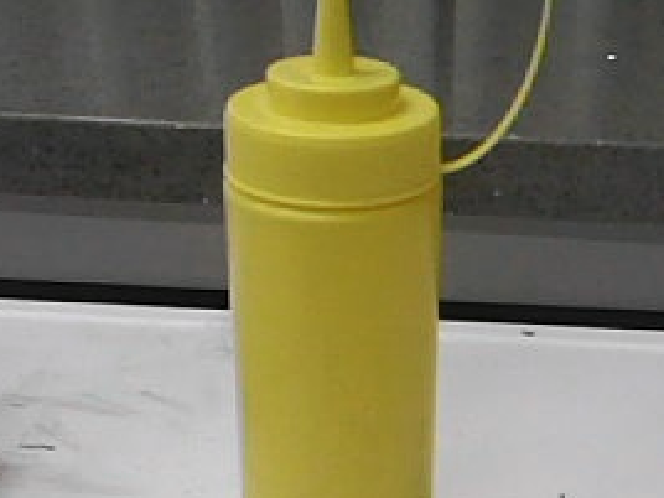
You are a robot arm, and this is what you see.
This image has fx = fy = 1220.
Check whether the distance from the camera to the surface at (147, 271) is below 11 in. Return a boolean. false
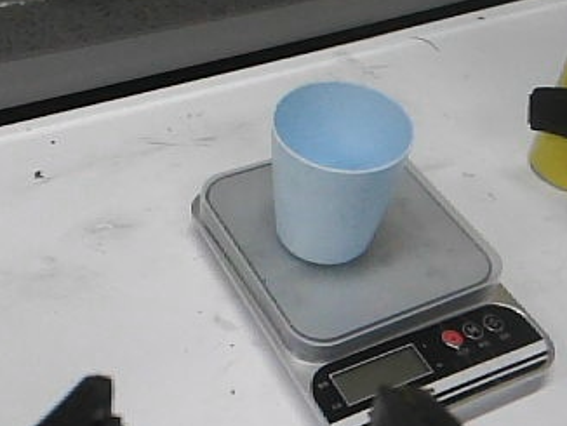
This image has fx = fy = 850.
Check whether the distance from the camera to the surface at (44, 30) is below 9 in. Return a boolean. false
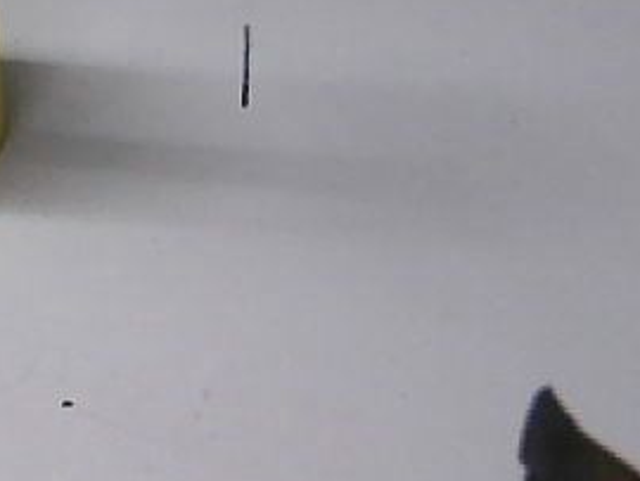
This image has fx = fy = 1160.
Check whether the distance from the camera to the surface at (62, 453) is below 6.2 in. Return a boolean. false
